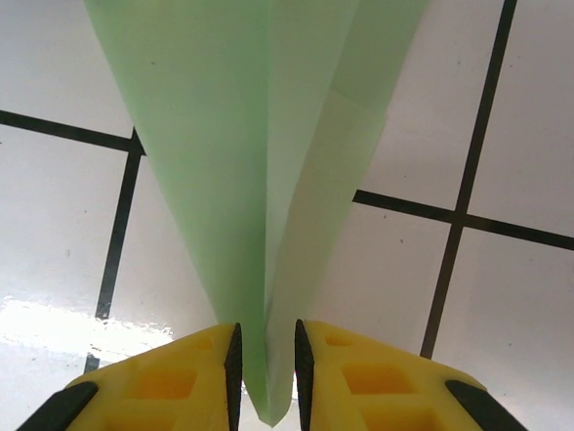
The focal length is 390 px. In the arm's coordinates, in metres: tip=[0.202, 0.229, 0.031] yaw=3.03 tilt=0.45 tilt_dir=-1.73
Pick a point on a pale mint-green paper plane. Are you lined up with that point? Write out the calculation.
Pale mint-green paper plane: at (212, 138)
Where the gripper would land: (267, 311)
Error right in the picture ≈ -0.015 m
Error up in the picture ≈ 0.053 m
Picture right, in the arm's axes = (cos(yaw), sin(yaw)) = (cos(3.03), sin(3.03)) = (-0.994, 0.111)
Picture up, in the arm's axes = (-sin(yaw), cos(yaw)) = (-0.111, -0.994)
Move = error right * picture right + error up * picture up = -0.015 * (-0.994, 0.111) + 0.053 * (-0.111, -0.994) = (0.009, -0.054) m
New position = tip + move = (0.202, 0.229) + (0.009, -0.054) = (0.211, 0.175) m
Length of the move = sqrt(0.009^2 + (-0.054)^2) = 0.055 m
Lined up (within 0.02 m)? 0.055 >= 0.02, so no
